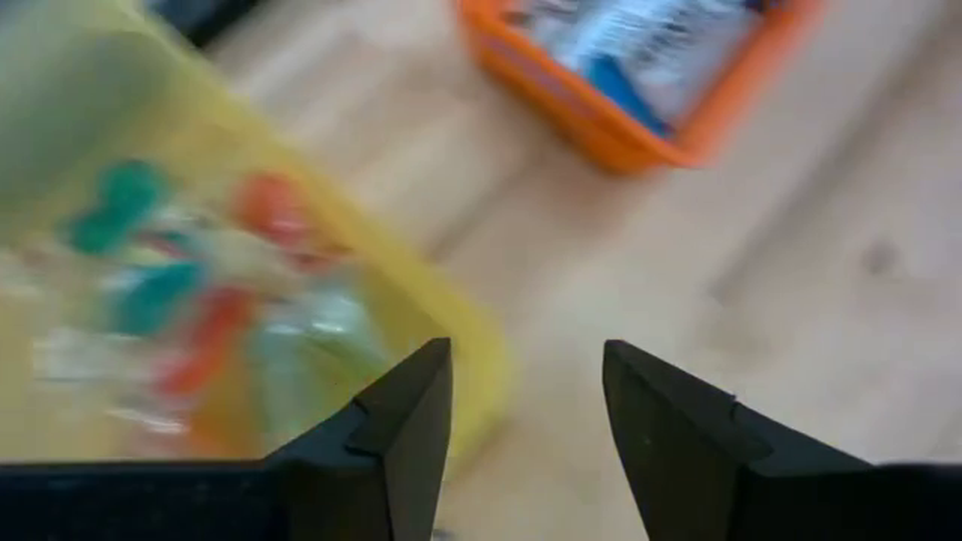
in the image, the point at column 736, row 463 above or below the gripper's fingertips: Below.
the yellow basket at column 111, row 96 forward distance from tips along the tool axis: 9.3 cm.
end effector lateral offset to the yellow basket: Left 14.9 cm.
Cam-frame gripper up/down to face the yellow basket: Up.
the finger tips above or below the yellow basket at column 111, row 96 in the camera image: Below.
